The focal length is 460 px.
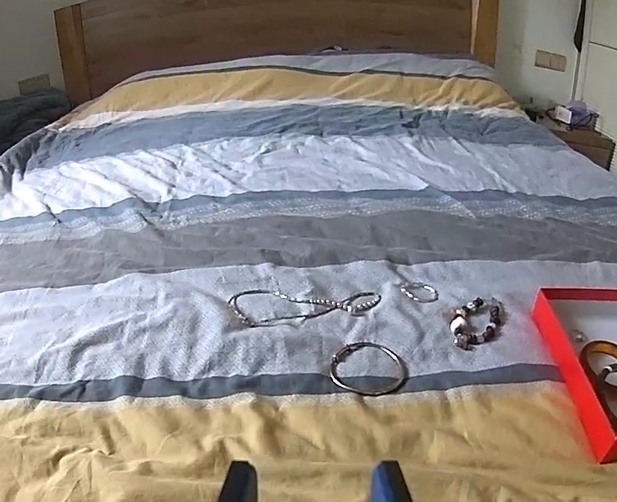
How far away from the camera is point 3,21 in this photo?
1585 millimetres

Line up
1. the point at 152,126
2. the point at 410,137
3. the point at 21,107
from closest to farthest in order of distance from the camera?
the point at 410,137, the point at 152,126, the point at 21,107

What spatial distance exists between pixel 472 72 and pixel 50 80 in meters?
1.79

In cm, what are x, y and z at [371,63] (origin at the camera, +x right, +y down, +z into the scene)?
(22.2, -70.5, 159.9)

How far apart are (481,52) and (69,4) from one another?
1.78 m

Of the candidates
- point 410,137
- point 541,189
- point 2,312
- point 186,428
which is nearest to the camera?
point 186,428

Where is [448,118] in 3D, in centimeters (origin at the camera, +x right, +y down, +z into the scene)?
(41.1, -41.4, 130.5)

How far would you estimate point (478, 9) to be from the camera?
171.2cm

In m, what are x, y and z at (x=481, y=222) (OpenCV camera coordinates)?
(0.262, -0.052, 0.669)

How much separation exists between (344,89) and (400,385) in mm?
1265

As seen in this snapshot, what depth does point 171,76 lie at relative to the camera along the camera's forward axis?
1515mm

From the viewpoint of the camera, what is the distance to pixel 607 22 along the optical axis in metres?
1.59

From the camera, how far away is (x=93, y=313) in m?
0.49

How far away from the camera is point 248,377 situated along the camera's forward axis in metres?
0.40

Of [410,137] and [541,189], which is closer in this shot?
[541,189]

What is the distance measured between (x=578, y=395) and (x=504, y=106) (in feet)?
4.44

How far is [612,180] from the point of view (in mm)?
908

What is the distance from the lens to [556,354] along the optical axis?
408 millimetres

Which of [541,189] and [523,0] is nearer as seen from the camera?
[541,189]

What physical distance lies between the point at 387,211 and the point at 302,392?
388 mm

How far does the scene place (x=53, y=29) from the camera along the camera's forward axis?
5.481ft

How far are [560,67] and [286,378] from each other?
2226mm
